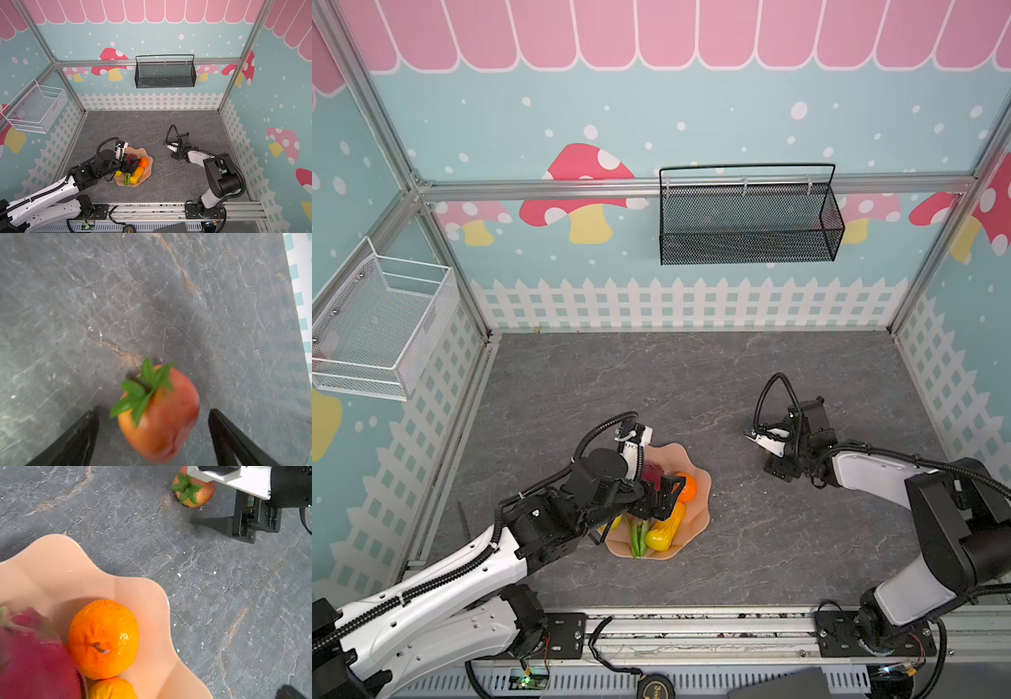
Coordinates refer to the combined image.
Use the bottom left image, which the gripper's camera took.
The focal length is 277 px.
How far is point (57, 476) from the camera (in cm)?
34.4
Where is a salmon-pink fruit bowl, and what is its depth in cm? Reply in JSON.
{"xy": [33, 546], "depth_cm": 22.9}
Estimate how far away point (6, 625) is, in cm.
17.9
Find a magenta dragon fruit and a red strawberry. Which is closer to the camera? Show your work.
Magenta dragon fruit: at (16, 670), depth ≈ 16.2 cm
Red strawberry: at (193, 491), depth ≈ 35.6 cm
Depths: 16.2 < 35.6
Closer to the camera: magenta dragon fruit
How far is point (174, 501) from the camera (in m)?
0.39
